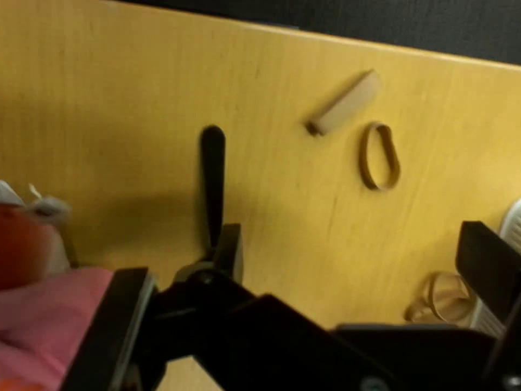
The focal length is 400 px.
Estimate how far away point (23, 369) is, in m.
0.249
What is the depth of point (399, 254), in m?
0.339
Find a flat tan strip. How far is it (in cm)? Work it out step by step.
Pixel: (349, 103)
Endpoints: (311, 134), (378, 78)
Size in pixels = √((378 − 311)² + (134 − 78)²) = 87 px
Actual size ≈ 6.0 cm
Depth = focal length × actual size ÷ size in pixels = 400 × 6.0 ÷ 87 = 27.6 cm
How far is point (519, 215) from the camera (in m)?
0.331
